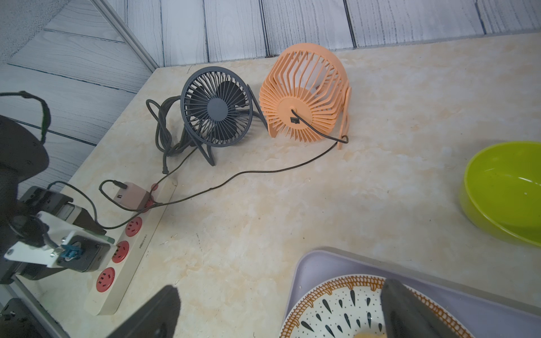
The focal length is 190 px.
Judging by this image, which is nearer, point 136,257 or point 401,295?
point 401,295

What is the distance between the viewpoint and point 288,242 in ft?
0.944

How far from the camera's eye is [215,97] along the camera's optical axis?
347 millimetres

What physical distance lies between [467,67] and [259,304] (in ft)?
1.619

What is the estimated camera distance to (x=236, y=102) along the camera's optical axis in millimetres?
352

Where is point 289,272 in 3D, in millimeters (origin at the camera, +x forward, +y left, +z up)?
(270, -31, -123)

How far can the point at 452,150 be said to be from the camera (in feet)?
0.898

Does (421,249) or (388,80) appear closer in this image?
(421,249)

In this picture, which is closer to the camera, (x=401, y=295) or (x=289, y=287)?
(x=401, y=295)

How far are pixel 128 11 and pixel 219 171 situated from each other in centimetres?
59.6

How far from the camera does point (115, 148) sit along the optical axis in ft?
1.806

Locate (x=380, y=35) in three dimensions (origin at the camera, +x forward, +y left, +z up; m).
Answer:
(0.413, -0.245, 0.293)

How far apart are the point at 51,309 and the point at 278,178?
0.508m

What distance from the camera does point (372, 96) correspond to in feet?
1.169

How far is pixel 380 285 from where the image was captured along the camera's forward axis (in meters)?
0.211

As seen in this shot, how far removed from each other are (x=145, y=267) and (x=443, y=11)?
0.704 metres

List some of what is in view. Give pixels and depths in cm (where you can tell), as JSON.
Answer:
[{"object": "green bowl", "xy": [503, 190]}, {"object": "dark blue fan", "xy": [216, 108], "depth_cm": 35.1}, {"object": "orange fan", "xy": [304, 93], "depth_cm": 29.6}]

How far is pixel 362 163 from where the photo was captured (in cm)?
30.6
